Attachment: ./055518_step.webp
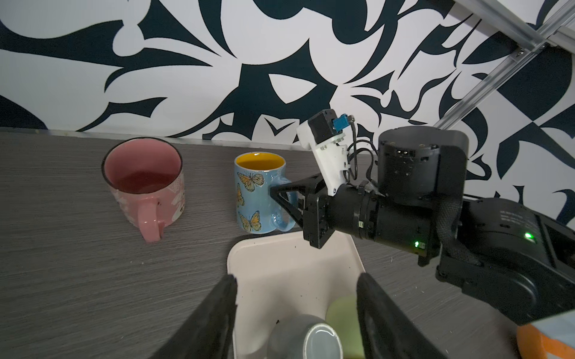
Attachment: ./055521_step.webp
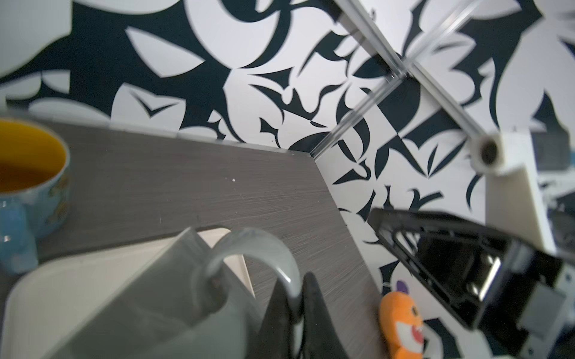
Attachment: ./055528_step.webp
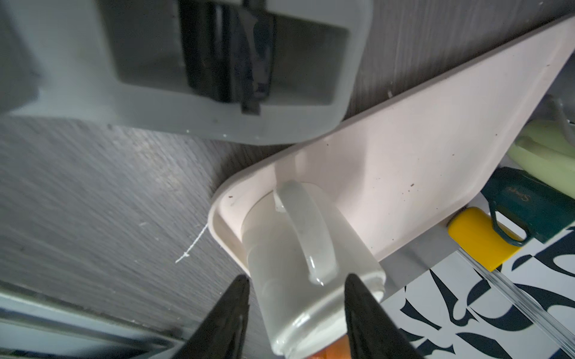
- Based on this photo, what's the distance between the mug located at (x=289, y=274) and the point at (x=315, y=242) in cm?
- About 3 cm.
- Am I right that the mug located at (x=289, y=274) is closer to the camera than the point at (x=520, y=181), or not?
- Yes.
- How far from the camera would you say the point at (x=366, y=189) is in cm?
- About 21 cm.
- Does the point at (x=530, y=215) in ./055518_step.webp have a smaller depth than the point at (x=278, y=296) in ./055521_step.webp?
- No.
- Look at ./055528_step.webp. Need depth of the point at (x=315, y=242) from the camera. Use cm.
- About 10 cm.
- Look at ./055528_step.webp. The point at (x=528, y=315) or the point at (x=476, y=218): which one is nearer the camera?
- The point at (x=476, y=218).
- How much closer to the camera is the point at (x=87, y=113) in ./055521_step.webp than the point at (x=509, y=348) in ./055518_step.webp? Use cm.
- 10 cm.
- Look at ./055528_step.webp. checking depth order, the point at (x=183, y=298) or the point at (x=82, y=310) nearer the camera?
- The point at (x=82, y=310).
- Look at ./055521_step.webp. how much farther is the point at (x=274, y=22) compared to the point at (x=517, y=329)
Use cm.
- About 28 cm.
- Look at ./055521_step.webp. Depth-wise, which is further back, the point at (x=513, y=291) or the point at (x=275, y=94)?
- The point at (x=275, y=94).
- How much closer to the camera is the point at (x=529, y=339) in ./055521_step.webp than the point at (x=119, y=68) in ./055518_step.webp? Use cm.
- 21 cm.
